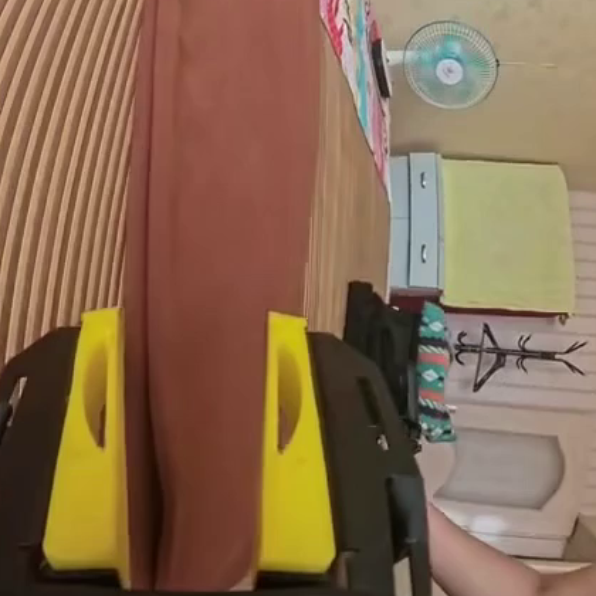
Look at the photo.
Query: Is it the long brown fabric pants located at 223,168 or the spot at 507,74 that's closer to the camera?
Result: The long brown fabric pants located at 223,168
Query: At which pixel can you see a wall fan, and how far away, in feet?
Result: 446,67, 4.3 feet
